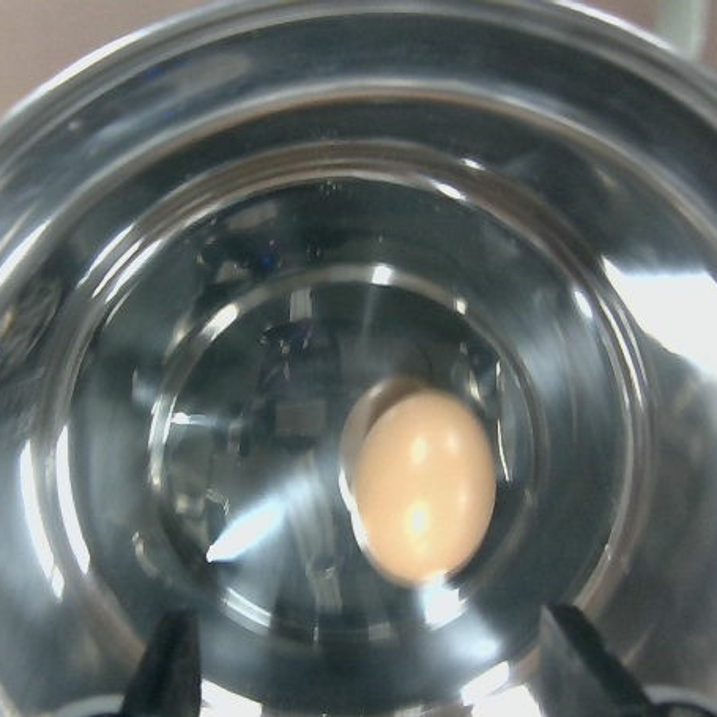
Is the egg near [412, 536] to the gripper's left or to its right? right
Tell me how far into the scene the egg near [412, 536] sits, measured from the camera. approximately 26.2 centimeters
